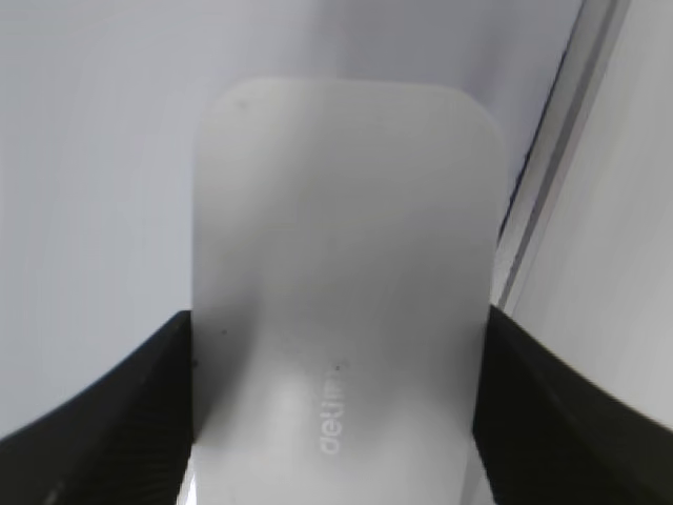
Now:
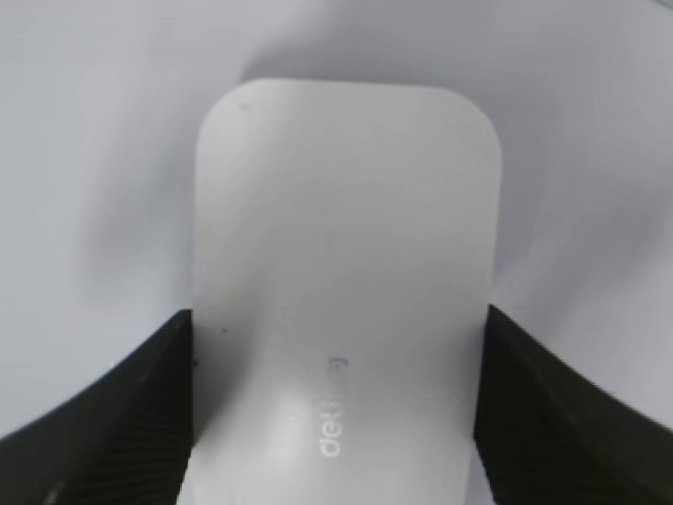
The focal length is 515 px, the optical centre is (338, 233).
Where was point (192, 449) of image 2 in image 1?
moved
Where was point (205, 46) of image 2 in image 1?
out of view
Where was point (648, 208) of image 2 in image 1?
out of view
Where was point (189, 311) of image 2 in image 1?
on the gripper
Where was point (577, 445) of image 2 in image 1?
on the gripper
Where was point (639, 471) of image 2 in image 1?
on the gripper
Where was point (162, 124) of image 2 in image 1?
out of view
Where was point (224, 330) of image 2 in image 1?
moved
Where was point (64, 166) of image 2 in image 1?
out of view
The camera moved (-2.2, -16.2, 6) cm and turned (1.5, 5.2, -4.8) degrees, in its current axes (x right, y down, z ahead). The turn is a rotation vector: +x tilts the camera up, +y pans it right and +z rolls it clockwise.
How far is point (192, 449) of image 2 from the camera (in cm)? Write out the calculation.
Same point in image 1: it moved, so can't triangulate
Estimated depth ≈ 10.8 cm
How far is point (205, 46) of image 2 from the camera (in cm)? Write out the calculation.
Same point in image 1: out of view, so can't triangulate
Estimated depth ≈ 13.2 cm
